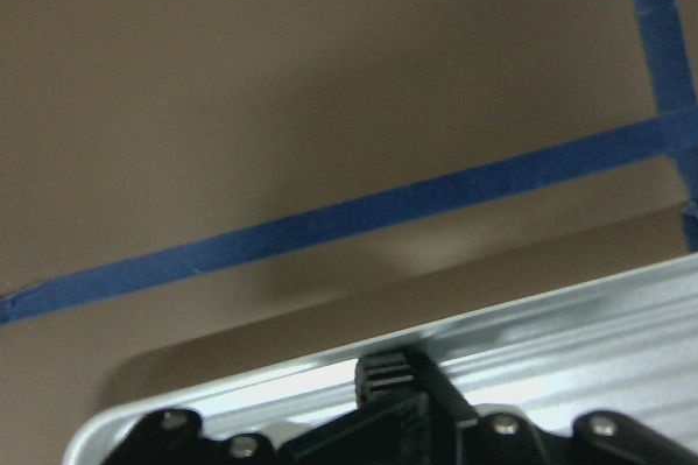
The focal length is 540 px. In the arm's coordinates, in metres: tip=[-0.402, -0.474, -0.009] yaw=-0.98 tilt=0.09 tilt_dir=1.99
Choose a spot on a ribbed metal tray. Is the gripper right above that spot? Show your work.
Ribbed metal tray: pixel (646, 343)
Going straight down, the gripper lands at: (415, 383)
Gap right in the picture ≈ 0.061 m
Gap up in the picture ≈ 0.018 m
Picture right, in the arm's axes = (cos(yaw), sin(yaw)) = (cos(-0.98), sin(-0.98)) = (0.557, -0.830)
Picture up, in the arm's axes = (-sin(yaw), cos(yaw)) = (0.830, 0.557)
Move = gap right × picture right + gap up × picture up = 0.061 × (0.557, -0.830) + 0.018 × (0.830, 0.557) = (0.049, -0.041) m
Target = tip + move = (-0.402, -0.474) + (0.049, -0.041) = (-0.353, -0.515) m
Distance to move = √(0.049² + (-0.041)²) = 0.064 m
Lined up (within 0.02 m)? 0.064 ≥ 0.02, so no
